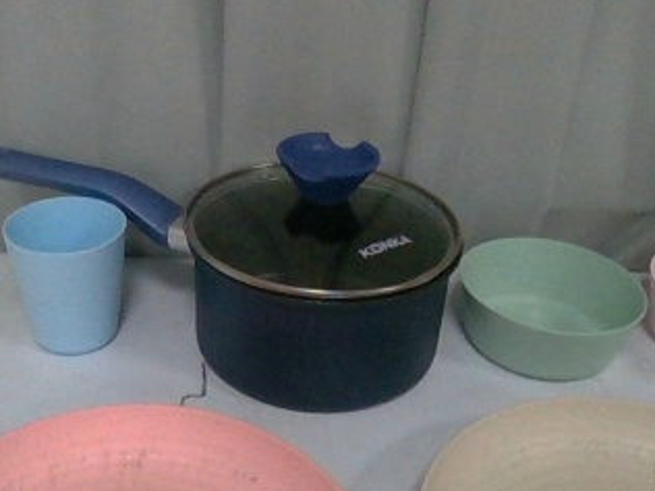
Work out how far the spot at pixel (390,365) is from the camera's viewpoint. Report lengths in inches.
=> Somewhere near 19.6 in.
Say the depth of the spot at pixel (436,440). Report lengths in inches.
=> I'd estimate 19.4 in.
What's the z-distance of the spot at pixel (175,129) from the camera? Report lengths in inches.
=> Its depth is about 22.3 in.
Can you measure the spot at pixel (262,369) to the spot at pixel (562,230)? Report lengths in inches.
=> It comes to 11.1 in.
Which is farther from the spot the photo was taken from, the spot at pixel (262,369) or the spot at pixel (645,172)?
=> That would be the spot at pixel (645,172).
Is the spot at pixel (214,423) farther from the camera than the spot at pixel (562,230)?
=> No
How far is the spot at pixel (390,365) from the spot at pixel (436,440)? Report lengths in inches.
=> My estimate is 2.0 in.
